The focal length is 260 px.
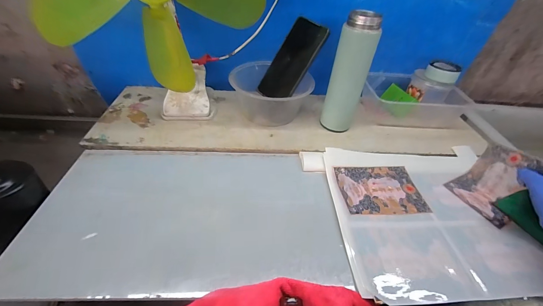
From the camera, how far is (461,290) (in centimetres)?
30.8

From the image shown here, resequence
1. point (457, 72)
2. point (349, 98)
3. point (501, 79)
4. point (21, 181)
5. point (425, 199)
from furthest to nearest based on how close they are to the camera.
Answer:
point (501, 79), point (457, 72), point (349, 98), point (425, 199), point (21, 181)

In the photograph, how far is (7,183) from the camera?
1.087 feet

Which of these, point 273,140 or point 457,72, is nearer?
point 273,140

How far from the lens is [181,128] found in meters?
0.50

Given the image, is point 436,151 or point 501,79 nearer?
point 436,151

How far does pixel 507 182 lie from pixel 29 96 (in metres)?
1.01

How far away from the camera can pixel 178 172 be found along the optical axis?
1.382ft

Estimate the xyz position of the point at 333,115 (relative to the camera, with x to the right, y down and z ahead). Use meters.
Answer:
(0.123, -0.075, 0.509)

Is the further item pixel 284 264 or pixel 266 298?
pixel 284 264

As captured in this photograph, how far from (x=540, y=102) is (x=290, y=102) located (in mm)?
769

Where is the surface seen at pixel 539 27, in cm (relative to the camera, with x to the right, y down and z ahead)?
(60.5, -28.4, 57.7)

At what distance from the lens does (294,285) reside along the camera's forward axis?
282 millimetres

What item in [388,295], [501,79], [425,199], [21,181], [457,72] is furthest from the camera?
[501,79]

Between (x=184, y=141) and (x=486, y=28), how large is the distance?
0.68 metres

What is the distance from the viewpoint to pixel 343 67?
45.8 cm

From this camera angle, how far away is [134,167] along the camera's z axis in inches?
16.27

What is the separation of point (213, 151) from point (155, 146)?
0.10m

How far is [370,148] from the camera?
492mm

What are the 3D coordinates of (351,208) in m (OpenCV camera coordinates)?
(0.120, 0.084, 0.385)

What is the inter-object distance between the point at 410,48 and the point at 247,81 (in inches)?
15.08

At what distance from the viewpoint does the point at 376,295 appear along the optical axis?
0.29m

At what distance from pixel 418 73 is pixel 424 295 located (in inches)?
18.54
